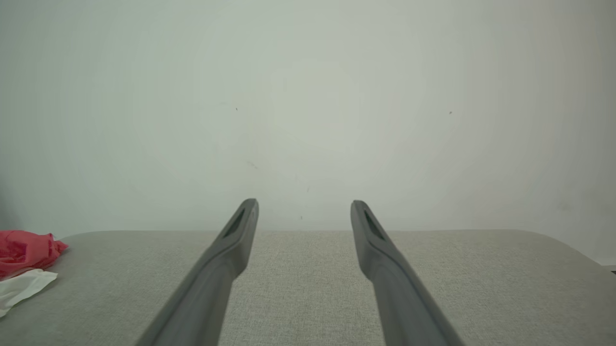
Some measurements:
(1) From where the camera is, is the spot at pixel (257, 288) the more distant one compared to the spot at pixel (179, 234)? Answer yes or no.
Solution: No
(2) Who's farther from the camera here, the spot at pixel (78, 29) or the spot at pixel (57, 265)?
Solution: Farther: the spot at pixel (78, 29)
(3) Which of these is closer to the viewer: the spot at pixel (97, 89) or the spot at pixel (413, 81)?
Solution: The spot at pixel (413, 81) is the nearer one.
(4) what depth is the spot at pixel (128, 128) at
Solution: I'd say 0.681 m.
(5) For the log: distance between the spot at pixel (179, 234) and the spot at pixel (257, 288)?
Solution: Somewhere around 0.264 m.
